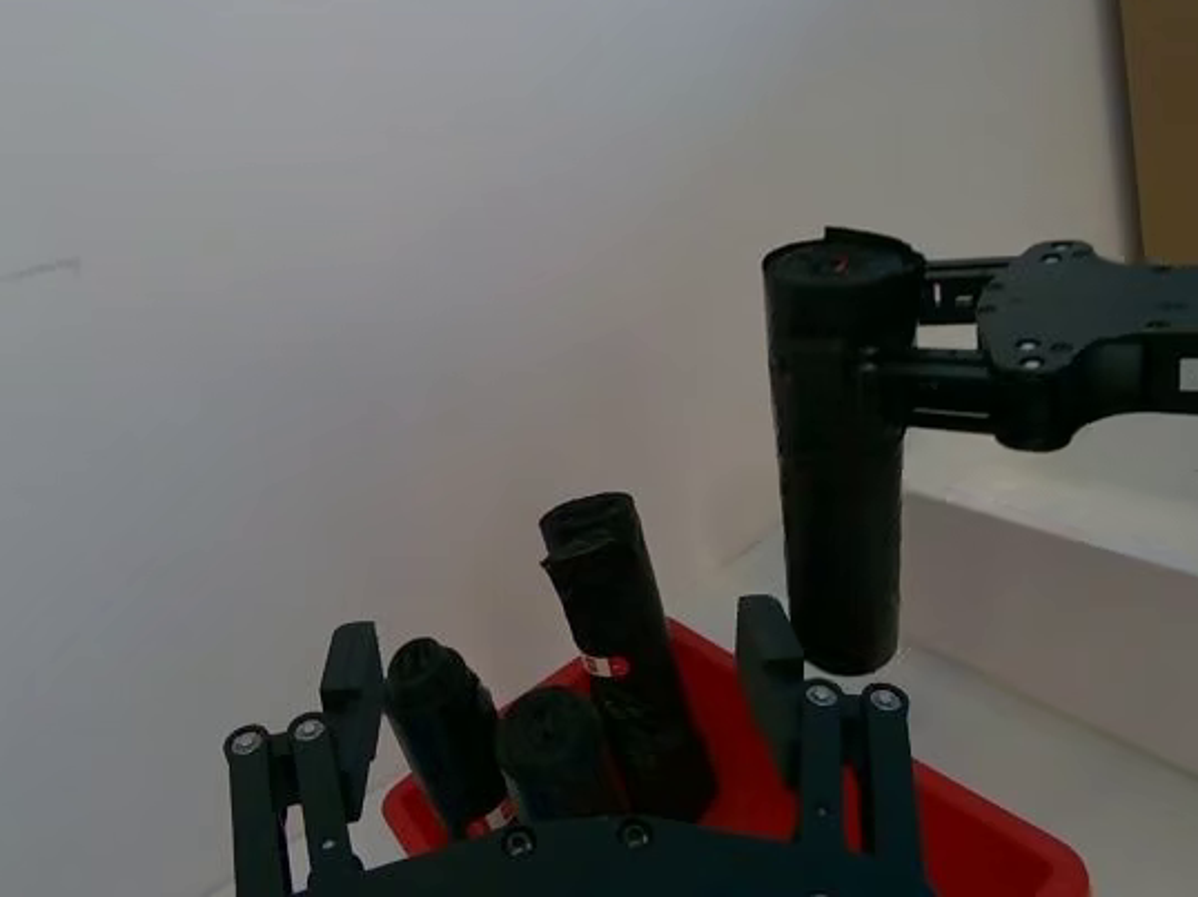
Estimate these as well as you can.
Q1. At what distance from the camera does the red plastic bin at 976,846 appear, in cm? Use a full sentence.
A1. From the viewpoint of this photo, the red plastic bin at 976,846 is 31.2 cm away.

